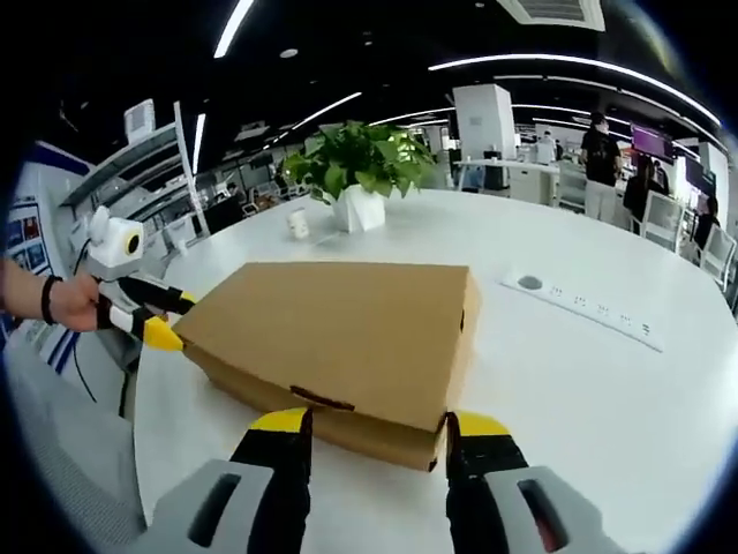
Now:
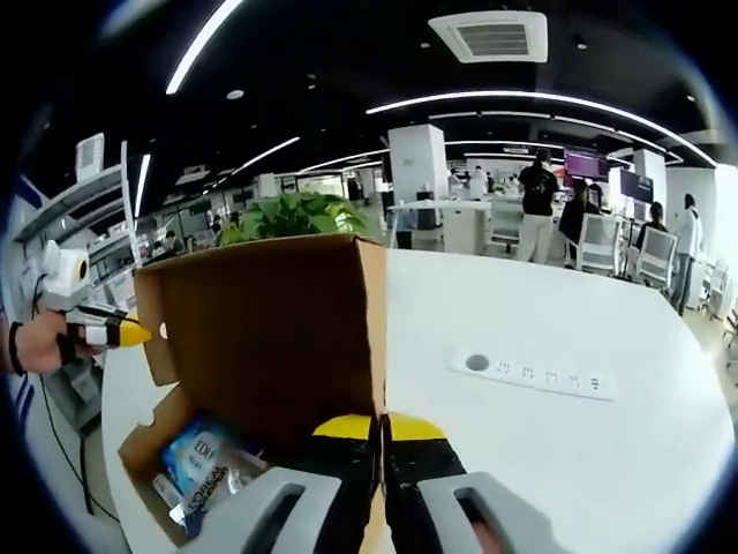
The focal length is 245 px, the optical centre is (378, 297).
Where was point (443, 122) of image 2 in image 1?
[509, 84]
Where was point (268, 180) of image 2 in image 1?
hidden
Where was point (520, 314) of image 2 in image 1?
[576, 254]
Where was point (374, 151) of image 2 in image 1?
[439, 109]
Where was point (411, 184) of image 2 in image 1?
[478, 143]
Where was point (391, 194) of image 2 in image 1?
[458, 152]
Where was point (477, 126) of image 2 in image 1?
[545, 90]
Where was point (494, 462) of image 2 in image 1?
[539, 376]
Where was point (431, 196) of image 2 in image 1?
[499, 156]
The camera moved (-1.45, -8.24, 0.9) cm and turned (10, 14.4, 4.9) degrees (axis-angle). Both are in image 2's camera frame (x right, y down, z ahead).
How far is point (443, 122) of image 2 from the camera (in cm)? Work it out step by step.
Same point in image 1: (509, 84)
Lens distortion: too large to triangulate
Estimated depth: about 432.4 cm
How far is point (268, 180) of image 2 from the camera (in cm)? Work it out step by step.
Same point in image 1: hidden, so can't triangulate
Estimated depth: about 510.4 cm
